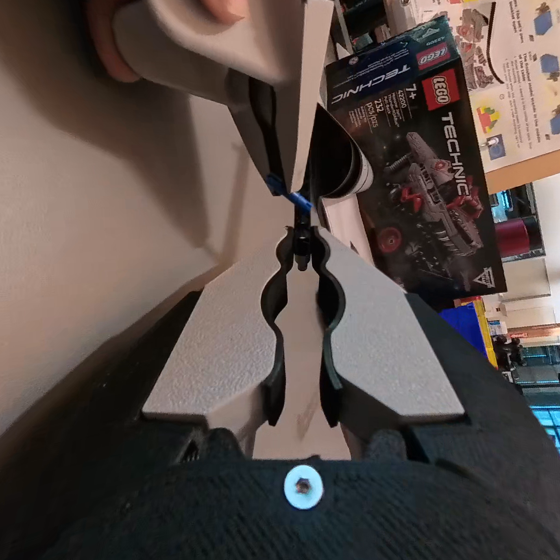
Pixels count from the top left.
Operator: Range to the lego box at column 432, row 172? (Unit: cm) No need to be exact. Digits only.
Robot: 34
Operator: Work out how far the lego box at column 432, row 172 is from the long black beam at column 301, row 242. (Unit: cm) No need to be exact. Digits only.
Robot: 28
Operator: In three-dimensional space, how far apart are point column 440, row 287 and the blue pin at column 295, row 196? (Unit: cm) No need to be exact. Digits only.
Robot: 33
Operator: 6 cm: is the long black beam at column 301, row 242 farther than that from the camera?
Robot: Yes.
Operator: the depth at the blue pin at column 295, row 196? (Unit: cm) No need to be exact. Digits only.
Robot: 13
